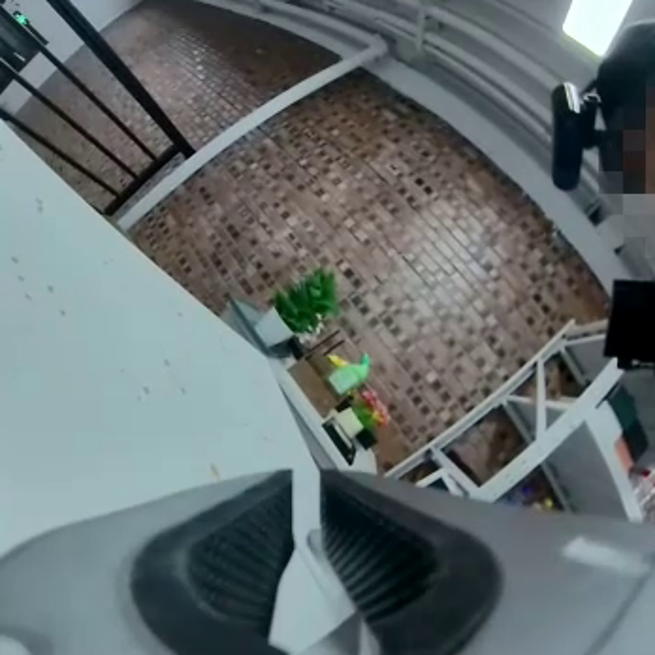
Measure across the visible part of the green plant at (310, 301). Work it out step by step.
Real span ≈ 18.1 cm
Edge pixels: (282, 321), (336, 285)
Span in the image = √((336 − 282)² + (321 − 285)²) = 65 px
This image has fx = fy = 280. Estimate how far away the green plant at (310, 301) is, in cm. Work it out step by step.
Distance = focal length × real span / span in the image = 280 × 18.1 / 65 = 78.0 cm
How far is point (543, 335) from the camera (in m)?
1.19
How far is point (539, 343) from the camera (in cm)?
119.3
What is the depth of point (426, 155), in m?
1.45
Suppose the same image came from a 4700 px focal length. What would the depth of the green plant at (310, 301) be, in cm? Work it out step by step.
Distance = focal length × real span / span in the image = 4700 × 18.1 / 65 = 1308.8 cm
